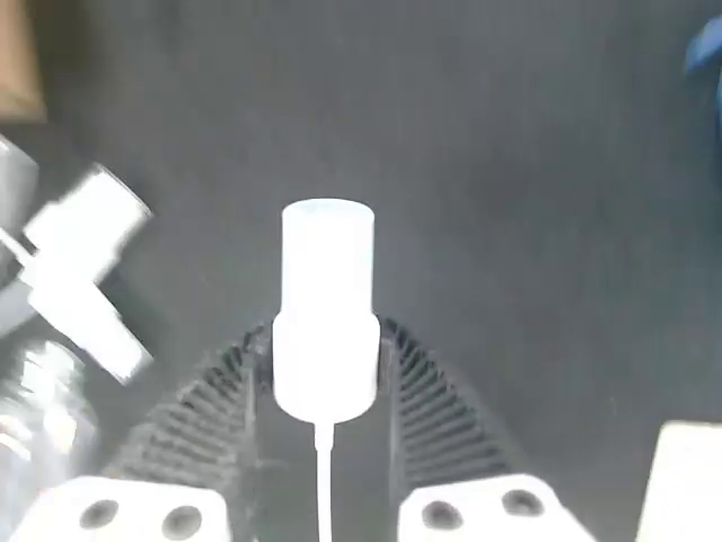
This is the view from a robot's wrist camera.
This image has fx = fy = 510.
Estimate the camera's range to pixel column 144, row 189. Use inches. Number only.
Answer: 9.1
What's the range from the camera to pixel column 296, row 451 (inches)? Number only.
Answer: 10.1
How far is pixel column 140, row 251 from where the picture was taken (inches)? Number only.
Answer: 9.3
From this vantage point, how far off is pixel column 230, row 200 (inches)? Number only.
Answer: 9.3
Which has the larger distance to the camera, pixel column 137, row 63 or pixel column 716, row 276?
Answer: pixel column 716, row 276
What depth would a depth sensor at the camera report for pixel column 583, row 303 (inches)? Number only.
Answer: 10.4
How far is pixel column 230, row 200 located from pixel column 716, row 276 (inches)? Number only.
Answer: 10.0
